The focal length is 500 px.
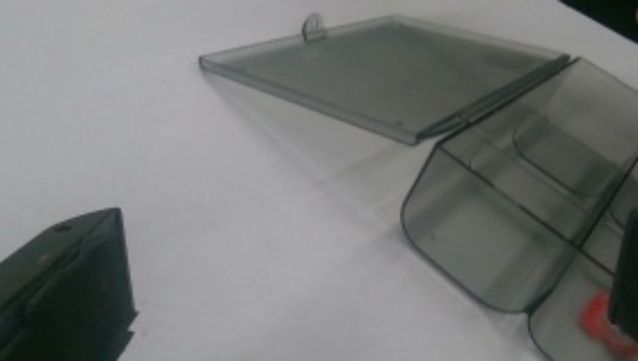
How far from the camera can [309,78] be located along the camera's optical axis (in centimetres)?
27.8

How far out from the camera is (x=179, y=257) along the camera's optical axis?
0.539ft

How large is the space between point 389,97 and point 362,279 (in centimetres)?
14.0

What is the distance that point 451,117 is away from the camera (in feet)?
0.67

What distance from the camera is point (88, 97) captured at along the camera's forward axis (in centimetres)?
21.3

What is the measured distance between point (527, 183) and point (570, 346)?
0.10 m

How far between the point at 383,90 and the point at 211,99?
0.10 metres

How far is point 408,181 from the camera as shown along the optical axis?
0.23 meters

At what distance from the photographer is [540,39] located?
0.45 meters

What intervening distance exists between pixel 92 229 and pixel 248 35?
236mm

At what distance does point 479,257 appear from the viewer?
20.4cm

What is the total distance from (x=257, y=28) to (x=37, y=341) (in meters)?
0.27

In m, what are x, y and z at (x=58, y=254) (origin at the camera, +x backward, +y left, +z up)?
(-0.070, 0.037, -0.011)

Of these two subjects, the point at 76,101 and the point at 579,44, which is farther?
the point at 579,44

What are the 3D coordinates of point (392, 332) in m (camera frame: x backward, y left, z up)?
(-0.166, -0.025, -0.052)

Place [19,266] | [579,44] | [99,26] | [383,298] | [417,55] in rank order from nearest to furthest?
1. [19,266]
2. [383,298]
3. [99,26]
4. [417,55]
5. [579,44]

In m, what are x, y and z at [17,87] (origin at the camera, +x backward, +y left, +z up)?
(-0.204, 0.123, 0.038)

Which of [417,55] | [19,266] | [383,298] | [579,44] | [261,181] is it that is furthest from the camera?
[579,44]

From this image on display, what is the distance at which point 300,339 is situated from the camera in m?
0.15

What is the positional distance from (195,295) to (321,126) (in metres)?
0.12

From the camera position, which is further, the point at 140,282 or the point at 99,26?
the point at 99,26

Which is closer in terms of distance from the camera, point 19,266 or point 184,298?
point 19,266

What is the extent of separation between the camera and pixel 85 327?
0.07m
